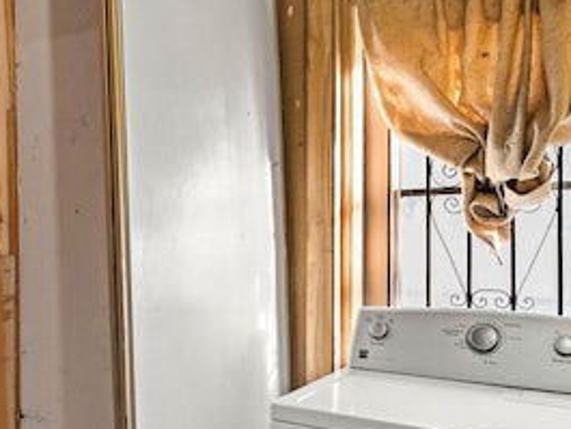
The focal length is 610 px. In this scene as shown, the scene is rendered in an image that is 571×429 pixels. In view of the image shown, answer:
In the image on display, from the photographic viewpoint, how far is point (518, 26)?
1831mm

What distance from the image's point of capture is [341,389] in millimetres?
1449

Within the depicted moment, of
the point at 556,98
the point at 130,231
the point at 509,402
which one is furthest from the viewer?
the point at 556,98

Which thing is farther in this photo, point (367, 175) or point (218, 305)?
point (367, 175)

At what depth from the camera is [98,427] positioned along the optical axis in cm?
156

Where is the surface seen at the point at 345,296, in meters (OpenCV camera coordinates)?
(0.18, 0.26, 1.98)

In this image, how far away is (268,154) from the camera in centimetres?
185

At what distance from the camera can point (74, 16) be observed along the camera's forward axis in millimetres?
1609

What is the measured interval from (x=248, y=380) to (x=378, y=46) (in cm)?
107

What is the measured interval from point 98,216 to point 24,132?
347mm

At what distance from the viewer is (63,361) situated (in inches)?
63.0

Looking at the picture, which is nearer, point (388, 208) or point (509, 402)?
point (509, 402)

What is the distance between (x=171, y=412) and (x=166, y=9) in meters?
0.89

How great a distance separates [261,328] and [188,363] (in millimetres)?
417

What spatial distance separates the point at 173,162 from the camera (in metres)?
1.34

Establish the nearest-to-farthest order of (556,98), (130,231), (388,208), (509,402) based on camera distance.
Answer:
(130,231) < (509,402) < (556,98) < (388,208)

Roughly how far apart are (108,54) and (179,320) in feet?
1.92

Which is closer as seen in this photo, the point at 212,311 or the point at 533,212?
the point at 212,311

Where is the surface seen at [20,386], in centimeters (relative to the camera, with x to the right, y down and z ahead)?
(-77, 50, 164)

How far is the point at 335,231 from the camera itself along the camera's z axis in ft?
6.39

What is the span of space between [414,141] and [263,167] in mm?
449

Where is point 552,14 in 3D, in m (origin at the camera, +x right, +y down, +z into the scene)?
(0.68, -0.53, 1.79)

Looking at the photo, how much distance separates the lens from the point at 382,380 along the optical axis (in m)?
1.58
